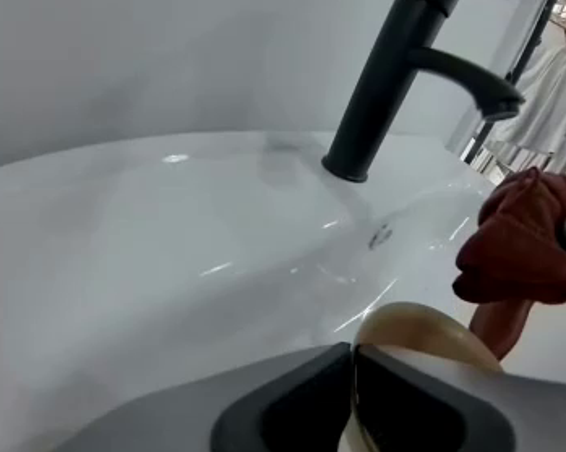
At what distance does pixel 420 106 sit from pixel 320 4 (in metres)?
0.27

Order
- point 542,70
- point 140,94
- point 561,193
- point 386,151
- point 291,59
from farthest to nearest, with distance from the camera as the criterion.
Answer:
point 542,70 > point 386,151 > point 291,59 > point 140,94 > point 561,193

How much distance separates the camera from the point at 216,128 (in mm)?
222

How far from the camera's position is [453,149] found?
53.3 centimetres

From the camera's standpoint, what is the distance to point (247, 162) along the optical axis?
0.18 m

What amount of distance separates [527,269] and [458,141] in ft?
1.89

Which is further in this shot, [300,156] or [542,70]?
[542,70]

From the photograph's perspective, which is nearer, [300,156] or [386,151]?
[300,156]

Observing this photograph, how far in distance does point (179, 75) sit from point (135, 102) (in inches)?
1.54

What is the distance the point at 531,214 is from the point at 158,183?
0.748 feet

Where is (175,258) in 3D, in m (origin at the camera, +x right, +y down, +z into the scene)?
(-0.054, 0.016, 0.122)

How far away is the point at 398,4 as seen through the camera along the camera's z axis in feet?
0.41

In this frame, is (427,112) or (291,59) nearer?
(291,59)

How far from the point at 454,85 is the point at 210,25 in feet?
1.48

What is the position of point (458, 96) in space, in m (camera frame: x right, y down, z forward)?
(0.352, -0.281, 0.389)

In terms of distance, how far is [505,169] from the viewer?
3.422ft

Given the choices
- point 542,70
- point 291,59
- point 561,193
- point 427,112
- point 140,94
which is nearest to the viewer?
point 561,193

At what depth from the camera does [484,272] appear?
117 millimetres

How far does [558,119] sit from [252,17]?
104.2 centimetres

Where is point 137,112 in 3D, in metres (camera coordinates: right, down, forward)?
(-0.117, -0.086, 0.177)

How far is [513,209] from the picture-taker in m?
0.11

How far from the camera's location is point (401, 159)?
285 millimetres

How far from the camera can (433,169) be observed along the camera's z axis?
0.31 meters
